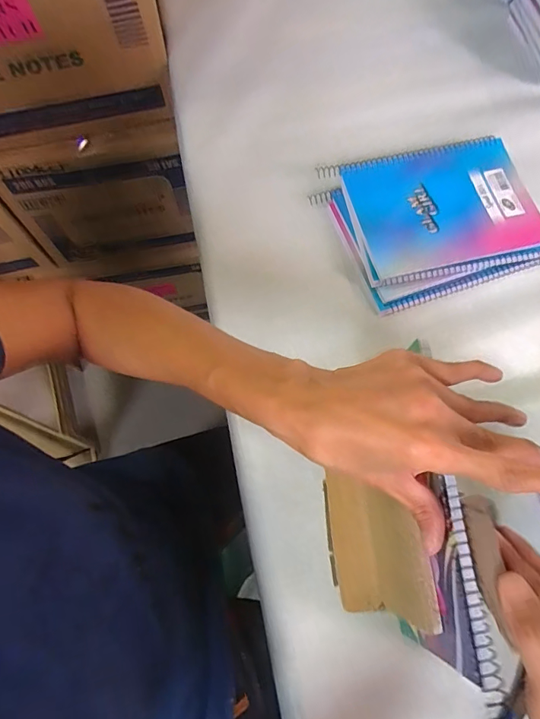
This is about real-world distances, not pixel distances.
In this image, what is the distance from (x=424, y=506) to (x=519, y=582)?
2.29 inches

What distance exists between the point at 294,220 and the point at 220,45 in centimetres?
29.8

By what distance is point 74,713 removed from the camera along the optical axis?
22.7 centimetres

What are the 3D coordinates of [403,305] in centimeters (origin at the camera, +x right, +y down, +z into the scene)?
(14.2, -5.7, 46.6)

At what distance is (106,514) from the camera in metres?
0.338

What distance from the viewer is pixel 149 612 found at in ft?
1.127

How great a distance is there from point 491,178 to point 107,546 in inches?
21.10

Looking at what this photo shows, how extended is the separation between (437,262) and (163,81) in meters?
0.460

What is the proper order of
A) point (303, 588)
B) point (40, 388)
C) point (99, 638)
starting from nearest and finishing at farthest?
point (99, 638) → point (303, 588) → point (40, 388)

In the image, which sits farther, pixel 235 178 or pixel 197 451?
pixel 197 451

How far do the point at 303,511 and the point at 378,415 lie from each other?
0.203 m

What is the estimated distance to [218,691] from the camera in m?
0.449

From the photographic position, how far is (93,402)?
134.3 centimetres

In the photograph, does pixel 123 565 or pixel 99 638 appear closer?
pixel 99 638

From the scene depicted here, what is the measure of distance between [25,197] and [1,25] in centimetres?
27.2

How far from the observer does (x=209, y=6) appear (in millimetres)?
658

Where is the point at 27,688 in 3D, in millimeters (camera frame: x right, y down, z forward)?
(-115, 157, 207)

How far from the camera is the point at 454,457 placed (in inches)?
8.44

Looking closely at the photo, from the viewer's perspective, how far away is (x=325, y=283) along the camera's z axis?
488 mm

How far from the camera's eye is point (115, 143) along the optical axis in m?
0.700

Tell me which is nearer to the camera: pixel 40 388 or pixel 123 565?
pixel 123 565

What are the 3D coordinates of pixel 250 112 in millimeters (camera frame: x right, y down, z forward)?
(-23, -303, 553)

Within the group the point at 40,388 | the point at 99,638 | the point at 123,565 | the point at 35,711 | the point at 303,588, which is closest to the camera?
the point at 35,711
